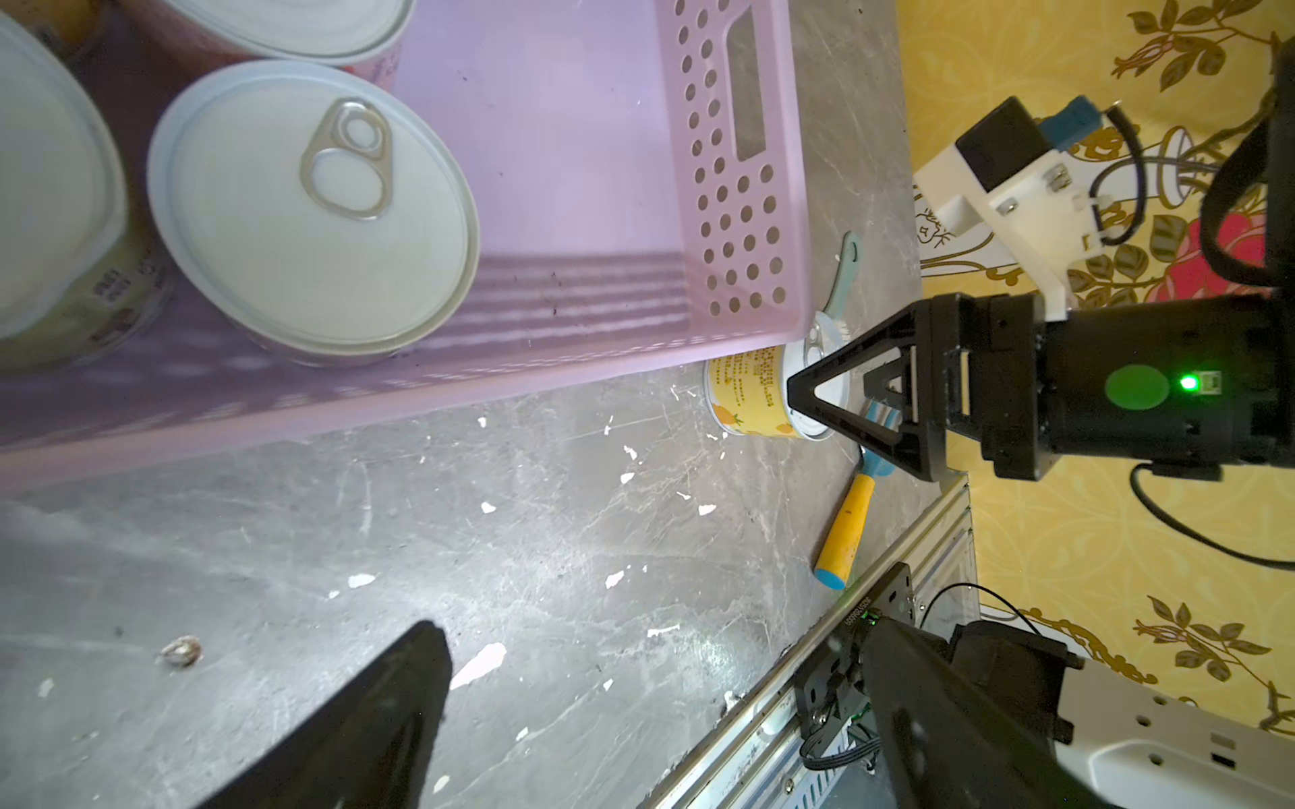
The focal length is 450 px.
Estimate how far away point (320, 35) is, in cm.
12.7
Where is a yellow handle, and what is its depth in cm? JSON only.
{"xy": [838, 551], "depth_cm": 37.8}
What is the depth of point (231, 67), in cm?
11.5
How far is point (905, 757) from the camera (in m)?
0.082
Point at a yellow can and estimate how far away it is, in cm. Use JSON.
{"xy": [749, 377], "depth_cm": 27.6}
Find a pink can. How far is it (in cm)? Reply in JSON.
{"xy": [209, 35], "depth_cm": 11.5}
